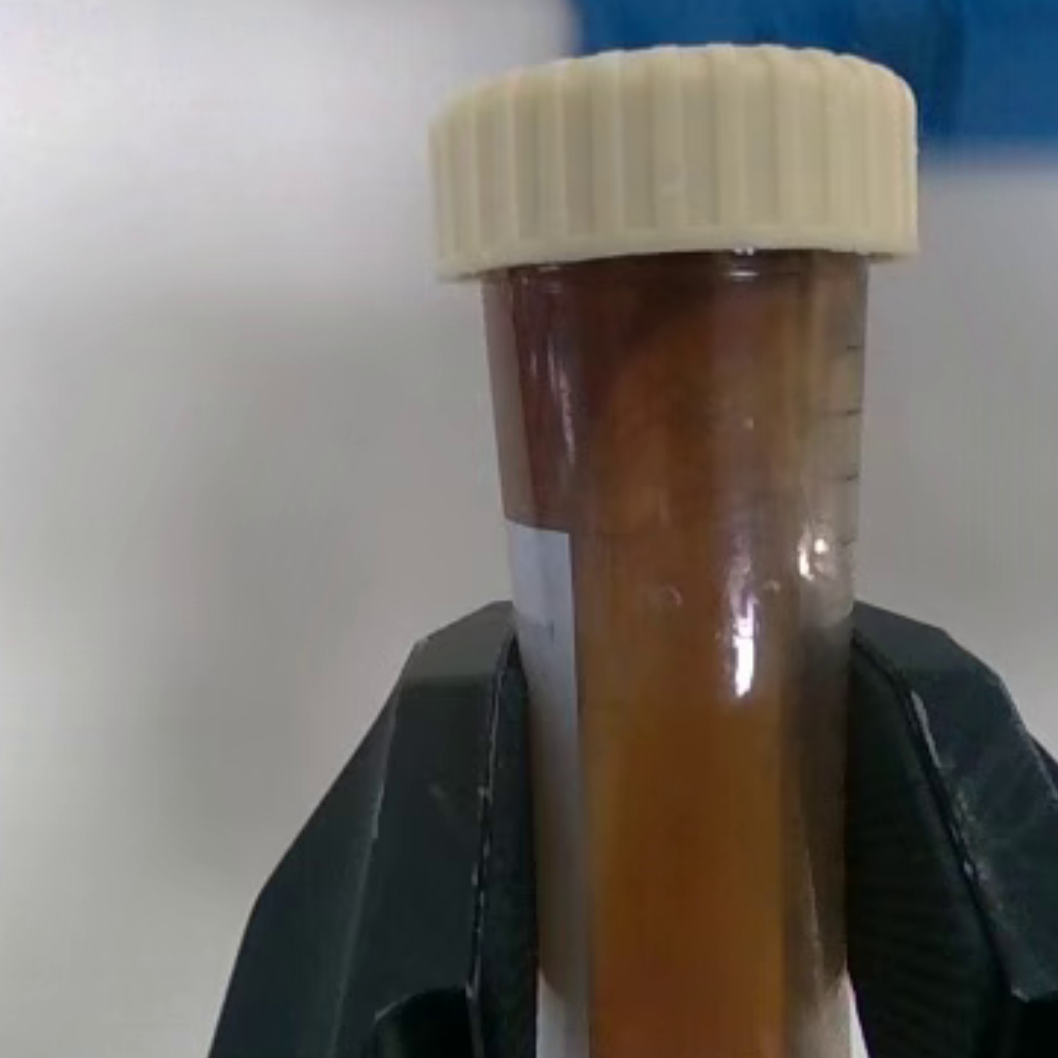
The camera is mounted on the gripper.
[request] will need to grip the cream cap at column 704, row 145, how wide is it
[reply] approx. 1.2 centimeters
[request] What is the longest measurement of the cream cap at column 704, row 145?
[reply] approx. 3.2 centimeters
